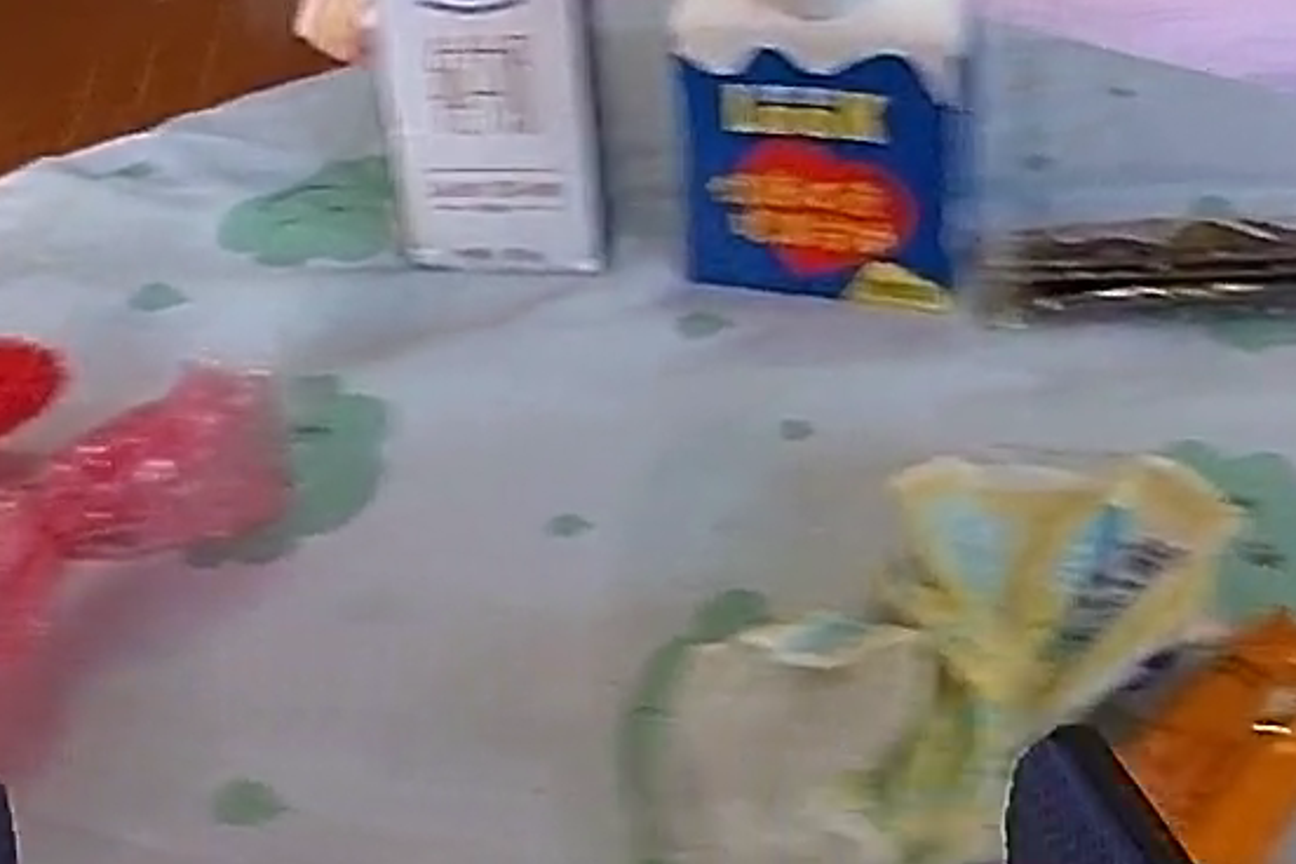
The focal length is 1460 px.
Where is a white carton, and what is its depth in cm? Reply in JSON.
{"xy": [480, 55], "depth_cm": 37.1}
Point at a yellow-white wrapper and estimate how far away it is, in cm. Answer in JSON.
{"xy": [891, 736], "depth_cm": 21.2}
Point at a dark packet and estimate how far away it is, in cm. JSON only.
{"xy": [1207, 266], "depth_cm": 33.9}
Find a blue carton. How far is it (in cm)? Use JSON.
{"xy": [820, 125], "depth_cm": 35.4}
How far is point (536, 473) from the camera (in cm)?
33.2
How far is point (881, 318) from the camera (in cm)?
36.3
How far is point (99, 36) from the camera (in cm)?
237.3
